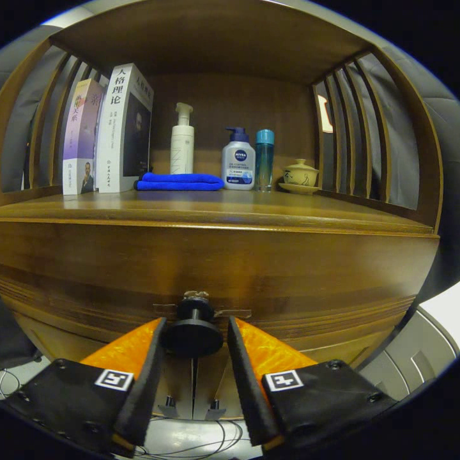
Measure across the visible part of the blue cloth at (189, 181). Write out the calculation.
True span ≈ 13.1 cm
Opposite edges: (138, 181), (222, 181)
Apparent span = 222 - 138 = 84 px
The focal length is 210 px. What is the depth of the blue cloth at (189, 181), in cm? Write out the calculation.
Depth = focal length * true span / apparent span = 210 * 13.1 / 84 = 32.8 cm
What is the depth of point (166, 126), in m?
0.42
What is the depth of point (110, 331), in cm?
16.4
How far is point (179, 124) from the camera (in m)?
0.34
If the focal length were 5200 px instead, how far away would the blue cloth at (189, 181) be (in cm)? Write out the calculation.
Depth = focal length * true span / apparent span = 5200 * 13.1 / 84 = 811.0 cm
